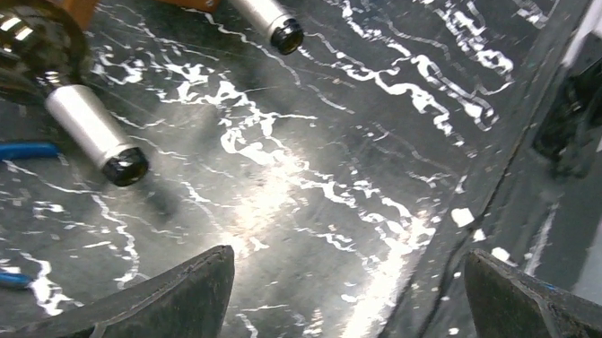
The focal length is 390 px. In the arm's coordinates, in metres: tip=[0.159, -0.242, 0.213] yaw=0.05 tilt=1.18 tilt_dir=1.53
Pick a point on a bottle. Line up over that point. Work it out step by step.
Bottle: pixel (34, 47)
Going straight down, the gripper lands at: (297, 293)
Gap right in the image ≈ -0.184 m
Gap up in the image ≈ 0.143 m
Image right, in the arm's axes = (cos(yaw), sin(yaw)) = (cos(0.05), sin(0.05)) = (0.999, 0.050)
Image up, in the arm's axes = (-sin(yaw), cos(yaw)) = (-0.050, 0.999)
Move = gap right × image right + gap up × image up = -0.184 × (0.999, 0.050) + 0.143 × (-0.050, 0.999) = (-0.191, 0.134) m
Target = tip + move = (0.159, -0.242) + (-0.191, 0.134) = (-0.032, -0.108) m
Distance to move = √((-0.191)² + 0.134²) = 0.233 m
Already lined up (within 0.02 m)? 0.233 ≥ 0.02, so no
